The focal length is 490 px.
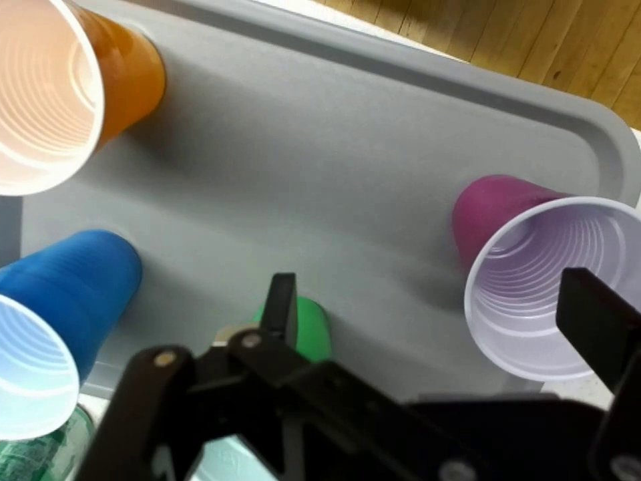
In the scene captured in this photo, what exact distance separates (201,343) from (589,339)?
0.297 meters

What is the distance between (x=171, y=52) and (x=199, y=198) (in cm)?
9.4

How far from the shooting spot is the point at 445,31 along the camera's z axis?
3.541 ft

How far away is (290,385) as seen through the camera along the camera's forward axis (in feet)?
0.299

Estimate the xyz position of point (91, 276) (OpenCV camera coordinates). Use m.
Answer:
(-0.137, 0.022, 0.297)

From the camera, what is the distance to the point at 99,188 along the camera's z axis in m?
0.339

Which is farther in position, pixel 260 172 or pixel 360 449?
pixel 260 172

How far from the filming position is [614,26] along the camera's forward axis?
1.055m

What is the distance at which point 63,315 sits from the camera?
253 mm

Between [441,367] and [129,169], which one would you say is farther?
[441,367]

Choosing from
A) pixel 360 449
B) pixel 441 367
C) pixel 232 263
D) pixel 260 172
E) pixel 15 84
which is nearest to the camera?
pixel 360 449

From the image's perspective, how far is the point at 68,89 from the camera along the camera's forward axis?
30.4 centimetres

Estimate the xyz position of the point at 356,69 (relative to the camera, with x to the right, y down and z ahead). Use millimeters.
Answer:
(23, -106, 300)

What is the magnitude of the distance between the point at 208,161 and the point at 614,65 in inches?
43.91

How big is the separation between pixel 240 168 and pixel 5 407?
0.195 m

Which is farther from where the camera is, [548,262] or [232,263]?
[232,263]

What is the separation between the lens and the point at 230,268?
35.5 centimetres

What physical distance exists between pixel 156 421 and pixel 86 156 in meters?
0.153

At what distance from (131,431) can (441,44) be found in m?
1.152

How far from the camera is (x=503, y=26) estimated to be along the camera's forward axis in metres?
1.068

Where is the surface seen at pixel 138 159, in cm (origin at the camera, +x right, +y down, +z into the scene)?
(-12.2, -5.4, 33.0)

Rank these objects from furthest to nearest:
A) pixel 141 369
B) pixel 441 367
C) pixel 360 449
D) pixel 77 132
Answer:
pixel 441 367, pixel 77 132, pixel 141 369, pixel 360 449

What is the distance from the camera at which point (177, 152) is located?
327 mm
